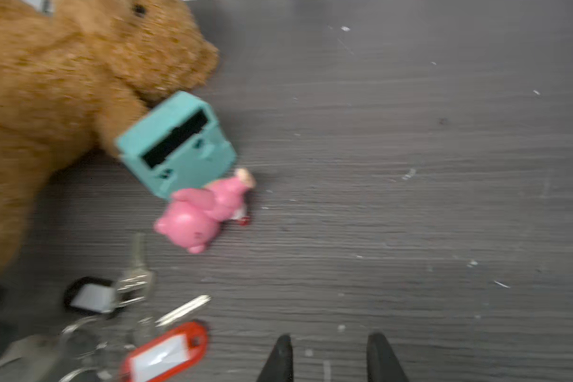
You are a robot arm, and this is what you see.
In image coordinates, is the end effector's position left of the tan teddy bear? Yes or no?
No.

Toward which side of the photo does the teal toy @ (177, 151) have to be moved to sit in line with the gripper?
right

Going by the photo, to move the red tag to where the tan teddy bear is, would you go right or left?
left

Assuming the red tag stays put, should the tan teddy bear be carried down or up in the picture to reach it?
down

